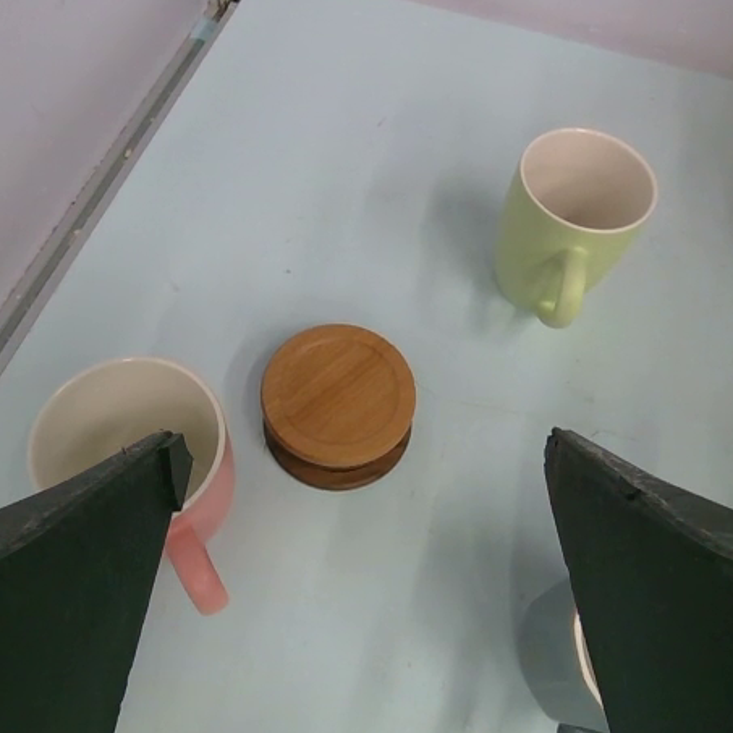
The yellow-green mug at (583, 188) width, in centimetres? 7.6cm
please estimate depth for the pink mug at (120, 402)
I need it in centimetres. 30.3cm
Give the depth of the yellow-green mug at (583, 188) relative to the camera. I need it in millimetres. 407mm
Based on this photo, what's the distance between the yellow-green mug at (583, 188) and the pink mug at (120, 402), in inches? 12.1in
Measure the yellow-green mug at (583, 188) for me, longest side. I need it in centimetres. 11.7cm
